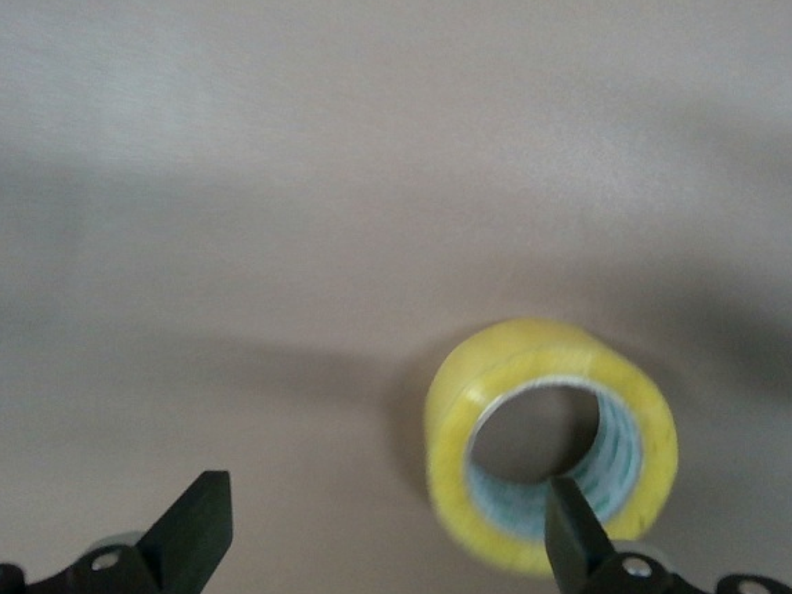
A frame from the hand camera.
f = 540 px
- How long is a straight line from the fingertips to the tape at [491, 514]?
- 0.086m
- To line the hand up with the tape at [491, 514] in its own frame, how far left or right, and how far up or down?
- right 0.040m / down 0.036m
